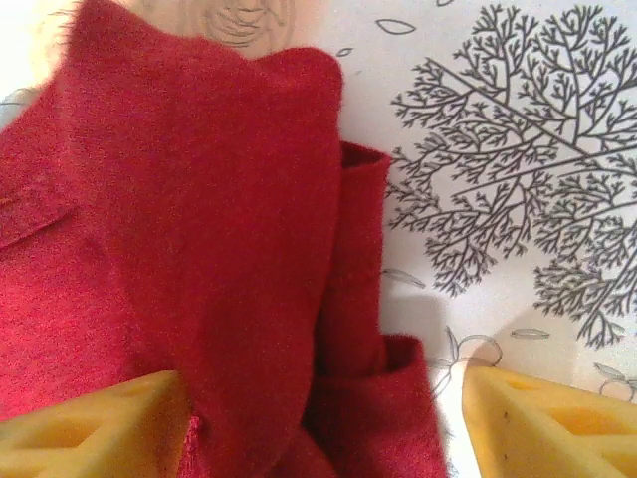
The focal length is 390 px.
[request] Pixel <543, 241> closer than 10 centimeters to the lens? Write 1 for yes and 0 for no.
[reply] 1
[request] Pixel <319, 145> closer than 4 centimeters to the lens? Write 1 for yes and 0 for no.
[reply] 0
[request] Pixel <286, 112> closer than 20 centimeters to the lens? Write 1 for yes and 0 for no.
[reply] 1
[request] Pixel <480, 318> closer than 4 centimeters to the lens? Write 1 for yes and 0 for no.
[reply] 0
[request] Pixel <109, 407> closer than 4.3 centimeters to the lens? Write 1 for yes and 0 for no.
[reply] 0
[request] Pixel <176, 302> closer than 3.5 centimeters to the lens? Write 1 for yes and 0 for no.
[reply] 0
